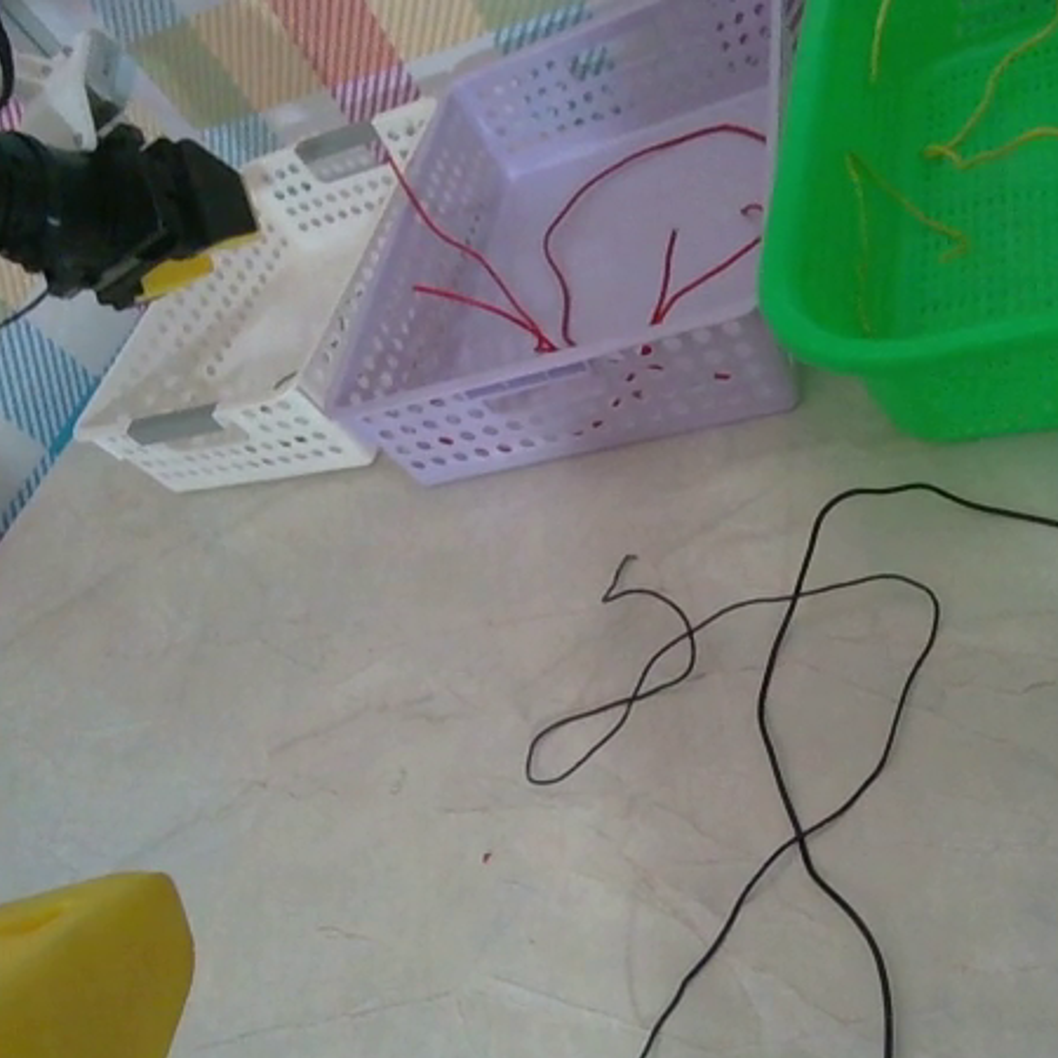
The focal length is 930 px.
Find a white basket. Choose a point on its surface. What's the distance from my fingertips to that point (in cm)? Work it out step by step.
Where the fingertips would meet: pixel (645, 916), depth ≈ 9.3 cm
White basket: pixel (189, 365), depth ≈ 69.8 cm
Ahead = object depth - fingertip depth = 69.8 - 9.3 = 60.5 cm
Right of the fingertips ≈ -33.7 cm
Down from the fingertips ≈ -18.9 cm
Total distance = √(ahead² + right² + down²) = √(60.5² + (-33.7)² + (-18.9)²) = 71.8 cm
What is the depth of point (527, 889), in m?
0.39
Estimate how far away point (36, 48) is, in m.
0.81
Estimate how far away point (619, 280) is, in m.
0.59
